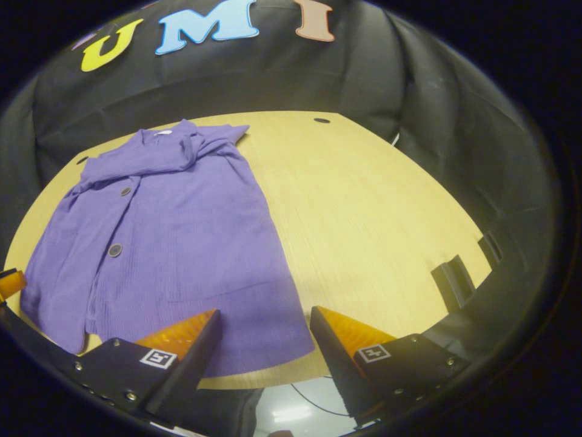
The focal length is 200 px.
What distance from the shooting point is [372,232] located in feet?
0.775

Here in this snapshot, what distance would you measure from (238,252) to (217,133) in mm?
325

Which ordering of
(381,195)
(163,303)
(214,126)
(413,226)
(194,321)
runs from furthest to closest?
(214,126)
(381,195)
(413,226)
(163,303)
(194,321)

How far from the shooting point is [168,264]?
0.559ft

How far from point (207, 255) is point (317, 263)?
0.381ft

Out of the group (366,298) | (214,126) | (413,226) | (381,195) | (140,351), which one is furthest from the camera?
(214,126)

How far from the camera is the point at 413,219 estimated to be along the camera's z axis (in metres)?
0.263

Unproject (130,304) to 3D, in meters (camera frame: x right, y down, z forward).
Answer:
(-0.159, 0.100, 0.128)

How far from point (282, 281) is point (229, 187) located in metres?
0.169

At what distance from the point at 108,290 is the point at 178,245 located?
111 mm

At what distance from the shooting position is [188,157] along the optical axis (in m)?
0.294

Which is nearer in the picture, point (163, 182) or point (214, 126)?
point (163, 182)

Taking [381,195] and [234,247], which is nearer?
[234,247]

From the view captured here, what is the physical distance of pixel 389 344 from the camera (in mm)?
72

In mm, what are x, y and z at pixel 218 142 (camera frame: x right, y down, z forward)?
(-132, -164, 324)

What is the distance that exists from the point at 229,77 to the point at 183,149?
0.400 meters

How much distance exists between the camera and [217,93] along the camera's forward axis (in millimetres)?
493

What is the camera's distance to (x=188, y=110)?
0.509m

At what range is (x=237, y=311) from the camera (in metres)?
0.150

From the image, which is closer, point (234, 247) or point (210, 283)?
point (210, 283)

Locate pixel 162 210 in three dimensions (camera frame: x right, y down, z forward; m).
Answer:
(-0.173, -0.013, 0.221)

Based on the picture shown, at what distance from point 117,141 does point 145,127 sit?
0.127 m

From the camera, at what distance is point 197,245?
0.194 m
